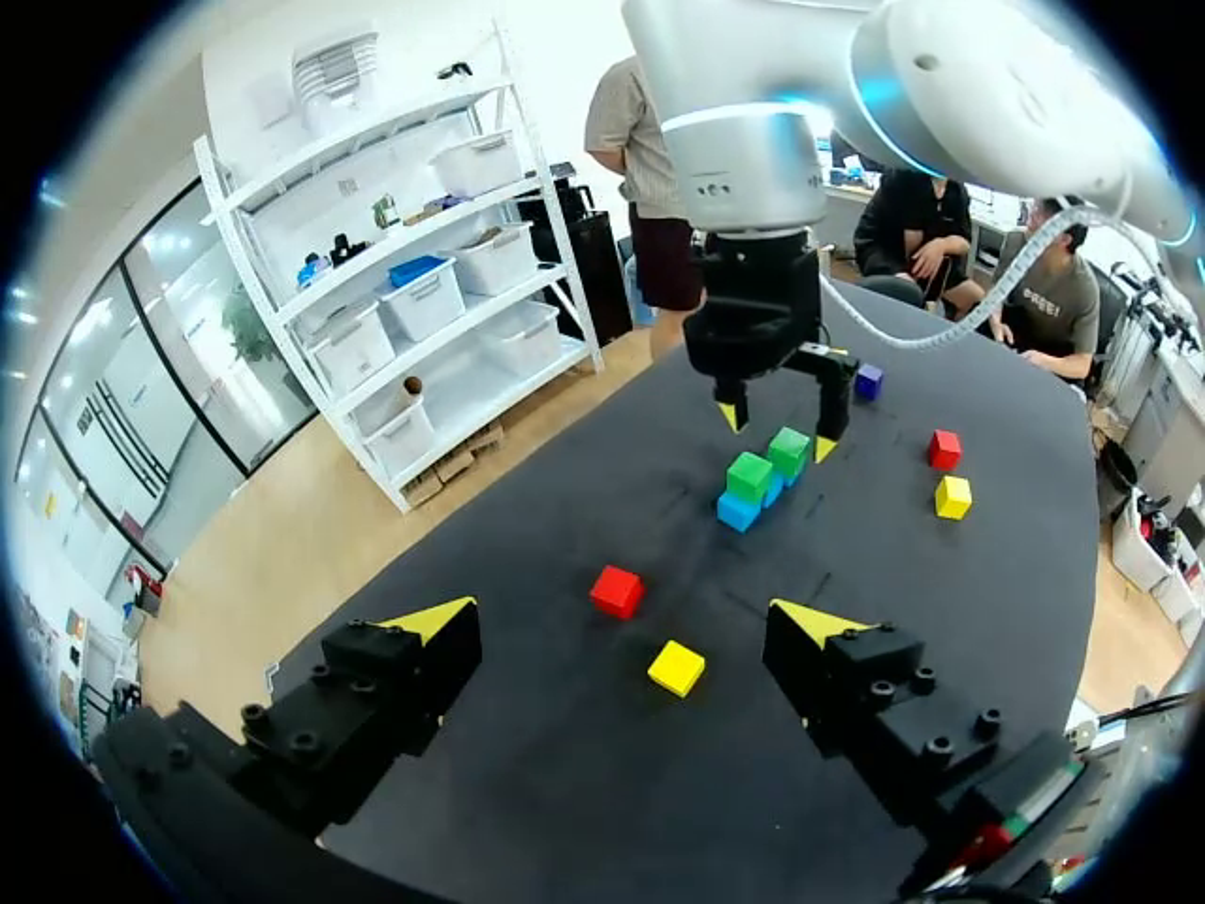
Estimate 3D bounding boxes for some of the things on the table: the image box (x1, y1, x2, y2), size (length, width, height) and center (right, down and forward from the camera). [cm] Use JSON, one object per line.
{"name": "red cube", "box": [591, 565, 644, 620], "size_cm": [3.4, 3.2, 3.0], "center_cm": [1.3, 12.0, 31.2]}
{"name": "blue cube", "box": [717, 492, 761, 533], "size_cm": [3.5, 1.9, 3.0], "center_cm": [11.9, 5.8, 34.0]}

